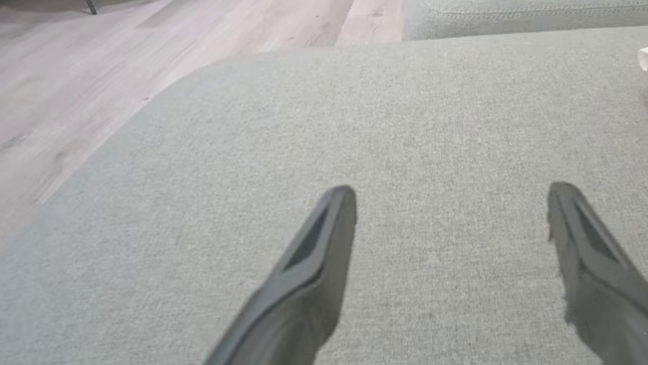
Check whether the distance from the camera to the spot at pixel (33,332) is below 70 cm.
Yes.
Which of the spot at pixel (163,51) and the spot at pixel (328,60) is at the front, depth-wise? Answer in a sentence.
Depth-wise, of the spot at pixel (163,51) and the spot at pixel (328,60), the nearer is the spot at pixel (328,60).
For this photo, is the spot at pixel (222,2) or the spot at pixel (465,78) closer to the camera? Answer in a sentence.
Of the spot at pixel (222,2) and the spot at pixel (465,78), the shallower in depth is the spot at pixel (465,78).
